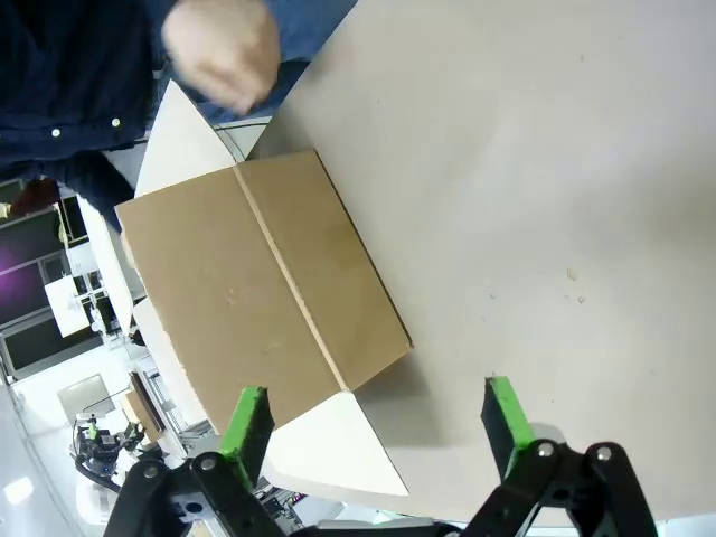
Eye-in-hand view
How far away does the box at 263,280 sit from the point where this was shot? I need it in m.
0.366 meters
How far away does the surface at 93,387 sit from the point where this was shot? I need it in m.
5.154 meters
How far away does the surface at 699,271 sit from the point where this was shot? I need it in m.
0.211 meters
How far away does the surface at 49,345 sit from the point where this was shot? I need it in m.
4.888 meters
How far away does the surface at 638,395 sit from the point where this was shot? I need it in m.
0.269 meters
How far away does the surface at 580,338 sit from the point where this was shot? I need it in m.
0.296 meters
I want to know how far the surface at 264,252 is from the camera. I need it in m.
0.372 meters
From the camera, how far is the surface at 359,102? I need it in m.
0.374 meters
